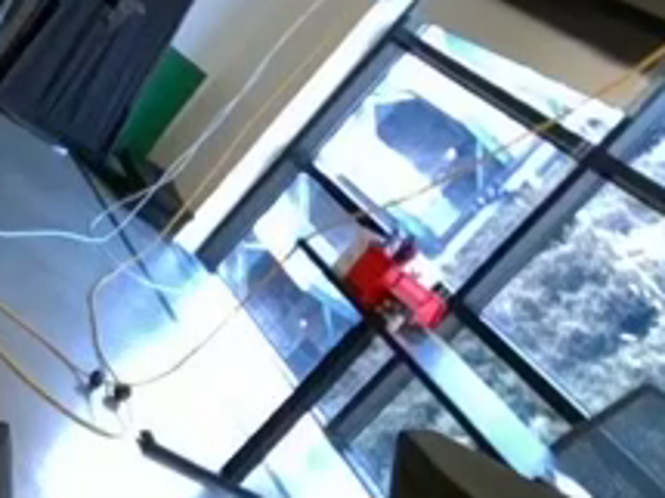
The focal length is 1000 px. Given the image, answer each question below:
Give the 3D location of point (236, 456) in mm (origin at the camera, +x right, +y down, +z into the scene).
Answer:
(-319, 679, 3268)

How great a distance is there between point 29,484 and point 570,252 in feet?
8.899

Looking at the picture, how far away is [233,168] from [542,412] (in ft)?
7.025

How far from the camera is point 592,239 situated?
4.331m

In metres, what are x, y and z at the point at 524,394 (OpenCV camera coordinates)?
(0.723, 0.579, 4.188)

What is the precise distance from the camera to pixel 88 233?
437.4cm

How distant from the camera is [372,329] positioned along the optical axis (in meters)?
2.679

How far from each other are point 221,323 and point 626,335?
1713 mm

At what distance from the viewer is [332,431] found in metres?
4.371

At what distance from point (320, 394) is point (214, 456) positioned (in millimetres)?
443

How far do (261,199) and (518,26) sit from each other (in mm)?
1491

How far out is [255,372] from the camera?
4.406 meters

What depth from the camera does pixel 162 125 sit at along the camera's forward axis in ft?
17.509

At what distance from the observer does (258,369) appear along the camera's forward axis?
14.682 ft

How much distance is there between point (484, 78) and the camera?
497.3 cm

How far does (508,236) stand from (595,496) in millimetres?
1646

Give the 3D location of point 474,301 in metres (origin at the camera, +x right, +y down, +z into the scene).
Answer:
(0.575, 0.230, 4.519)

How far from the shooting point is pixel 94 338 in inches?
132.01
